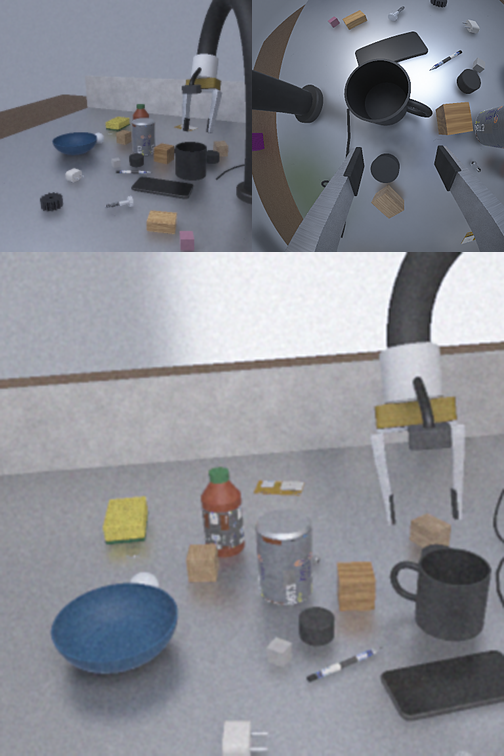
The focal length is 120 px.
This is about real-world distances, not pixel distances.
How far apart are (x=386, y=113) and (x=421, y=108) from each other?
0.276 feet

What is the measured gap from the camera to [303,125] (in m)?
0.260

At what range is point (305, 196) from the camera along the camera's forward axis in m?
0.257

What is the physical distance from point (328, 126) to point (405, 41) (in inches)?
9.61

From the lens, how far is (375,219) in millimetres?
211

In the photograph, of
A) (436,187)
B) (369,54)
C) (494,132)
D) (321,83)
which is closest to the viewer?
(494,132)

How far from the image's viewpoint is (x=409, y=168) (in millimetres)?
202

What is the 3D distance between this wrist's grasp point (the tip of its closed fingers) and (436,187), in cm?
14.7

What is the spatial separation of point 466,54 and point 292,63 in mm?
500

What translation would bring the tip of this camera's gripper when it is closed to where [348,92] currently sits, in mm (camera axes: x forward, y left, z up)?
(40, 62, 75)

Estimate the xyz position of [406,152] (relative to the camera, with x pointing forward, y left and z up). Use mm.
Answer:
(205, -49, -48)

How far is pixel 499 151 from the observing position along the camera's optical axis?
15.7 centimetres

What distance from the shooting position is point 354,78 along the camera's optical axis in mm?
155

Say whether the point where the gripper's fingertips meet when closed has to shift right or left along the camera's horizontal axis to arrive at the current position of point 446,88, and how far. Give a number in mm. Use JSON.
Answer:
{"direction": "right", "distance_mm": 106}

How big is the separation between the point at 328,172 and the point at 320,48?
1.071 ft

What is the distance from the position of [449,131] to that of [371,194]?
190 mm

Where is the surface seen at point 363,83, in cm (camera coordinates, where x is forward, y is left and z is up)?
(18.6, 2.4, 6.9)

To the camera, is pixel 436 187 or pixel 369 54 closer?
pixel 436 187

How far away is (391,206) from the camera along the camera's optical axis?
0.561ft

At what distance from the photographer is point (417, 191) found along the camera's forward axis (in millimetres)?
196

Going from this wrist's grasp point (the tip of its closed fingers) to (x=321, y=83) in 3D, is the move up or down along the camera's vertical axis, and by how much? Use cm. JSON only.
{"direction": "up", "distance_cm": 13.0}

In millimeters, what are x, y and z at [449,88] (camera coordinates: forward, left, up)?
(192, -134, 72)

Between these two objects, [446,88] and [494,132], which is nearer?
[494,132]

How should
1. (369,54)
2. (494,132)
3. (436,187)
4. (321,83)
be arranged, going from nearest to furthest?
(494,132), (436,187), (369,54), (321,83)

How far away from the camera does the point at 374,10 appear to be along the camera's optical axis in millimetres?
239

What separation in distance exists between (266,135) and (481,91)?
2.873 metres

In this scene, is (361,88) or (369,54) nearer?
(361,88)
